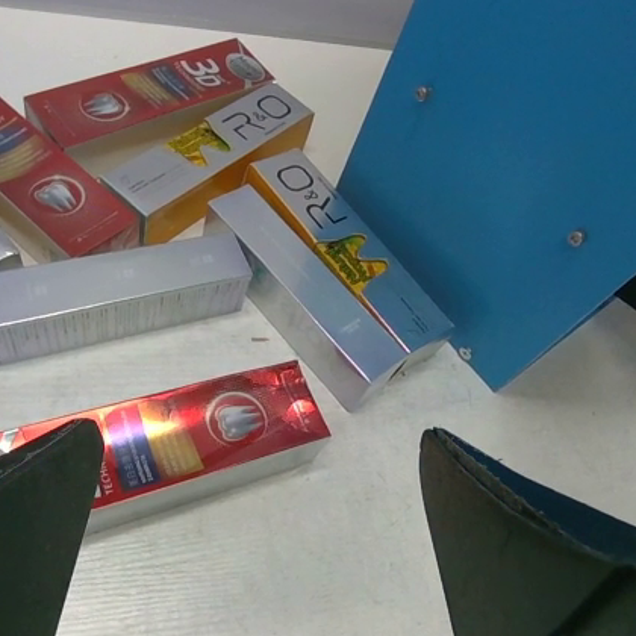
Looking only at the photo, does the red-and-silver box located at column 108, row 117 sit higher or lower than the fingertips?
The red-and-silver box located at column 108, row 117 is higher in the photo.
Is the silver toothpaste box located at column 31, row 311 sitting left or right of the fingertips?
Going by the photo, left.
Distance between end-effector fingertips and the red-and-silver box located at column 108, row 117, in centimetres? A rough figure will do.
36 centimetres, roughly.
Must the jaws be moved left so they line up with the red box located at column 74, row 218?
yep
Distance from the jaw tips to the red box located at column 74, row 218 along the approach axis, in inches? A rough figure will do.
The red box located at column 74, row 218: 9 inches.
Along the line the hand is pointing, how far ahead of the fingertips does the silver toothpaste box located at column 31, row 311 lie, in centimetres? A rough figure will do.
The silver toothpaste box located at column 31, row 311: 15 centimetres.
